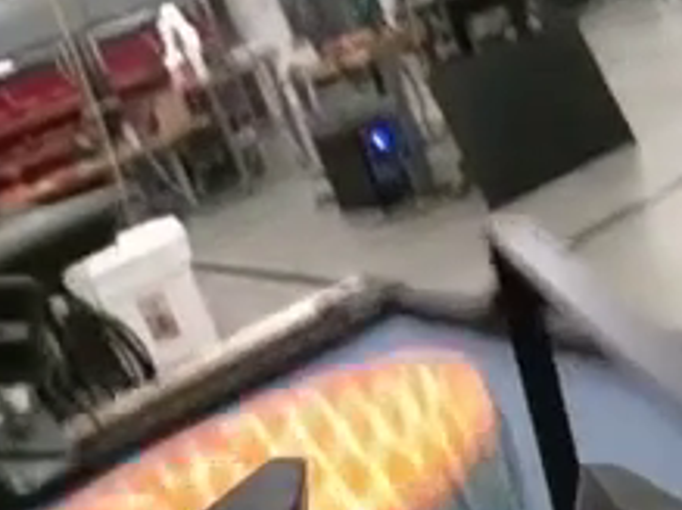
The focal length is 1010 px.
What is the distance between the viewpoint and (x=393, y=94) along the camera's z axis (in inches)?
230.67

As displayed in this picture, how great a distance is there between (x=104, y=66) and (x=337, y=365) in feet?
17.390

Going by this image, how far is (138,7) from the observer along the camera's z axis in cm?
576.5

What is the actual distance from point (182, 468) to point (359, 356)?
1.800 ft

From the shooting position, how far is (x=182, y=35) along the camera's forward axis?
229.82 inches

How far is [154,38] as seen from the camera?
5818 mm

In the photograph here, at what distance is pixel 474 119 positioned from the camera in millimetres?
5055

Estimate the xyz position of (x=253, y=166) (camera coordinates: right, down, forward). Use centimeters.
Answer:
(-51.2, -50.8, 600.8)

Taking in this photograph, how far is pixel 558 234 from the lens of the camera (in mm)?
4238

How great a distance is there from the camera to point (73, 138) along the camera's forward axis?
5.773 metres

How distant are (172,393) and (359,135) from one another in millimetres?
5140

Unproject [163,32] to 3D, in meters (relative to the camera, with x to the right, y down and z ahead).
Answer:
(-0.999, -1.240, 5.818)

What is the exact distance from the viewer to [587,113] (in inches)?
202.51

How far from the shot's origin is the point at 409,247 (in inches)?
194.11

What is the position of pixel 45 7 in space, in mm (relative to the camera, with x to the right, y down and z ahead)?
(-1616, -1340, 5654)
